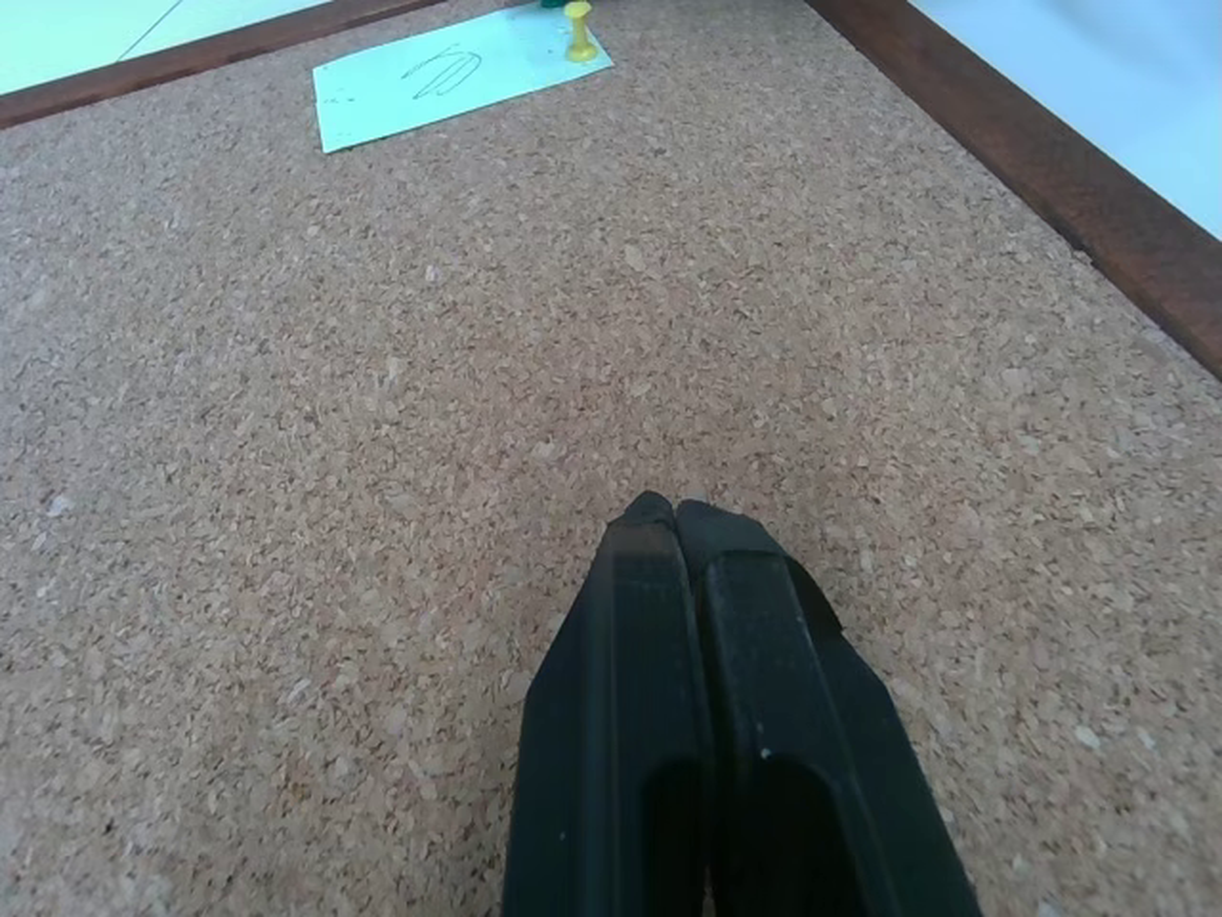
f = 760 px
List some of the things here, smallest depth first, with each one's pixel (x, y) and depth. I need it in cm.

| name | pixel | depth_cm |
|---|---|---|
| cork board | [312, 463] | 12.4 |
| light green paper note | [379, 92] | 19.6 |

